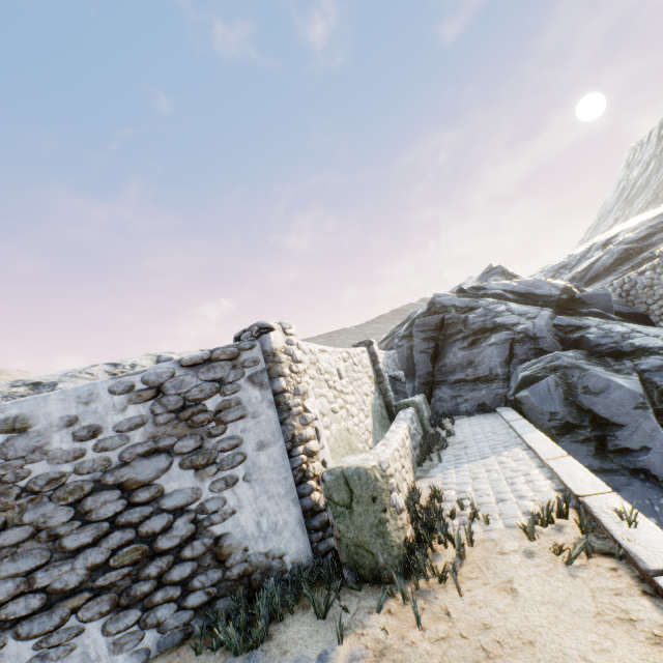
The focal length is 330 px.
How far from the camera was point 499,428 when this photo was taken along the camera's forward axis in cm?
825

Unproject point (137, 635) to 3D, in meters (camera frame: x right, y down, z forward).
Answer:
(-1.99, 3.11, 3.39)

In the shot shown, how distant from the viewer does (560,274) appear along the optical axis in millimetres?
20281

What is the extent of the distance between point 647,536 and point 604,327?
929cm

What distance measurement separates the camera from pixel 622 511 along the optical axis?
3.17m

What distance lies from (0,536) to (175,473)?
64.7 inches

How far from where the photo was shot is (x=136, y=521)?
11.9ft

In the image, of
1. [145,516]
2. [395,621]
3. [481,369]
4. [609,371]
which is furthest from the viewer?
[481,369]

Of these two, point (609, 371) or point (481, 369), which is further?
point (481, 369)

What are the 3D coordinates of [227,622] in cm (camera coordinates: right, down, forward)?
(-113, 315, 360)

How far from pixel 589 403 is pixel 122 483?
33.0ft

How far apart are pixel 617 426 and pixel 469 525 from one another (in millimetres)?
6869

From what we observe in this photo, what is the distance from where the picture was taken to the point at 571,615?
2.46m

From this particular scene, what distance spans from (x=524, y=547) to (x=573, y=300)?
10.8 metres

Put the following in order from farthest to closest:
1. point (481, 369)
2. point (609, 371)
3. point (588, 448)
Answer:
1. point (481, 369)
2. point (609, 371)
3. point (588, 448)

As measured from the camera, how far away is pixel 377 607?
307 centimetres

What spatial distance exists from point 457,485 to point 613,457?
5210 millimetres

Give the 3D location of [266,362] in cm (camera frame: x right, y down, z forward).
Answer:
(-85, 40, 434)

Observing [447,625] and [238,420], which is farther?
[238,420]

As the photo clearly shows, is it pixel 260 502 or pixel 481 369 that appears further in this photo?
pixel 481 369

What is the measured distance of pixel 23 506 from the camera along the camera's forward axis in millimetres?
3414

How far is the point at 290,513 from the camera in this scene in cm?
402

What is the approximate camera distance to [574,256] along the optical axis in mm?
20734
